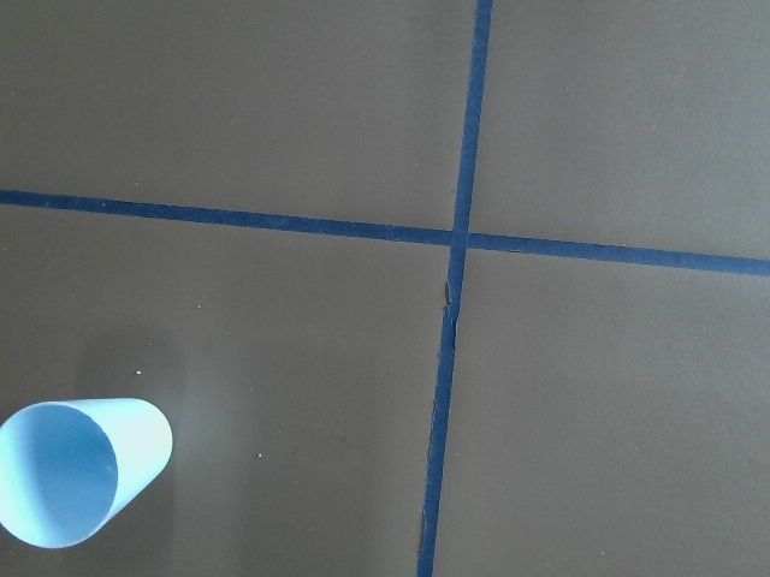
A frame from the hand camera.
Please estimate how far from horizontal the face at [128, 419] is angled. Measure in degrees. 83 degrees
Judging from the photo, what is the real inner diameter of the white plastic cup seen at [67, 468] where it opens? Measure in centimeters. 7.1 centimetres
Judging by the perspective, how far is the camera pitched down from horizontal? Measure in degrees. 85 degrees
